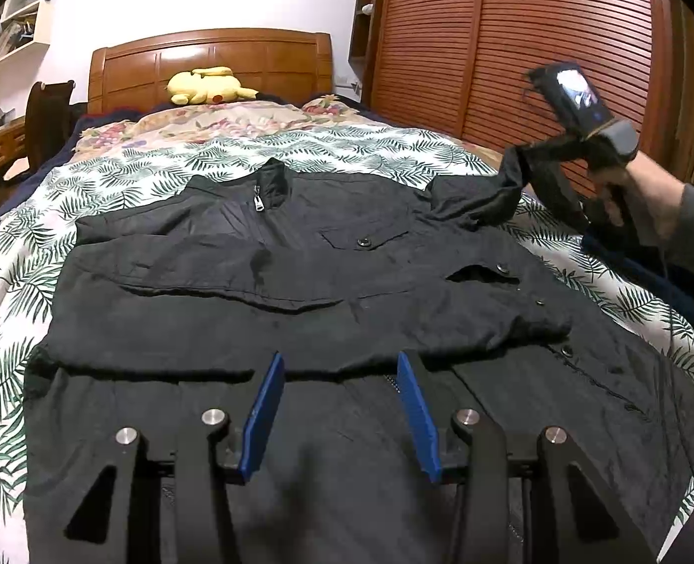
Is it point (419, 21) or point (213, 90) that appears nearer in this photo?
point (419, 21)

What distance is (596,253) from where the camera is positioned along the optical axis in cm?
38.5

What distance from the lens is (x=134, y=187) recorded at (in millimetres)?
440

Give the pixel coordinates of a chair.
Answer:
(47, 118)

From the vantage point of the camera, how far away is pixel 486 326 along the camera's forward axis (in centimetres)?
21.9

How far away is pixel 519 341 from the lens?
22.3 cm

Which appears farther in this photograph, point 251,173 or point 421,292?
point 251,173

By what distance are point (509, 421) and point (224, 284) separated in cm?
23.6

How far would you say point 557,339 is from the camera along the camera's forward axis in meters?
0.222

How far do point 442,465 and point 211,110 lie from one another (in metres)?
1.483

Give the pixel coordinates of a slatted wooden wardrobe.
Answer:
[520,38]

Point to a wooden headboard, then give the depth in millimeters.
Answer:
(211, 63), 1222 millimeters

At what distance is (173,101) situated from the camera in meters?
1.088

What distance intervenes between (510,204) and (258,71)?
160.5 cm

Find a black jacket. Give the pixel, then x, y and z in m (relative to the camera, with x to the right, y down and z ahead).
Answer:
(326,287), at (-0.018, 0.005, 0.274)

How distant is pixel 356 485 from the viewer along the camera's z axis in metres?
0.129

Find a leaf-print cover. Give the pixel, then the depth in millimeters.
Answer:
(361,148), 733 millimeters

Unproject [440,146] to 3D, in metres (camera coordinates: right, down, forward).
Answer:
(0.237, -0.343, 0.696)

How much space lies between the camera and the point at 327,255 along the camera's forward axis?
0.322 m

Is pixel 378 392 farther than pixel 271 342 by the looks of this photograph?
No

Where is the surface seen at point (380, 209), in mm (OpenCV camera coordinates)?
(47, -101, 416)

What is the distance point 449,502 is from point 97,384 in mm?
228
